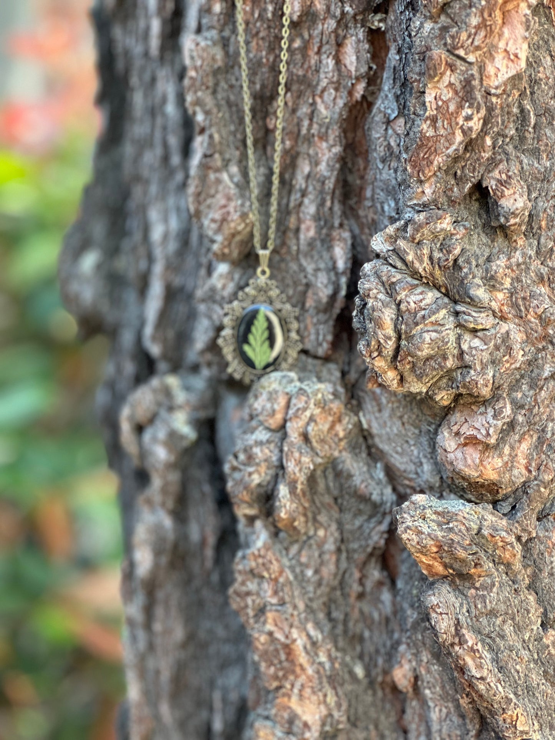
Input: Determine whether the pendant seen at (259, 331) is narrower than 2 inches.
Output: yep
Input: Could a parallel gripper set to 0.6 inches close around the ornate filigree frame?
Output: nope
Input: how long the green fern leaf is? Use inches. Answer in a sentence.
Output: The longest side of the green fern leaf is approximately 0.8 inches.
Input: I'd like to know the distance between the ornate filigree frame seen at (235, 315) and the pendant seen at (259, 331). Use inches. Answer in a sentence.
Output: Between the ornate filigree frame seen at (235, 315) and the pendant seen at (259, 331), the distance is 0.5 inches.
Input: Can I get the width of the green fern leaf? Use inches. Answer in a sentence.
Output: For the green fern leaf, the width is 0.4 inches.
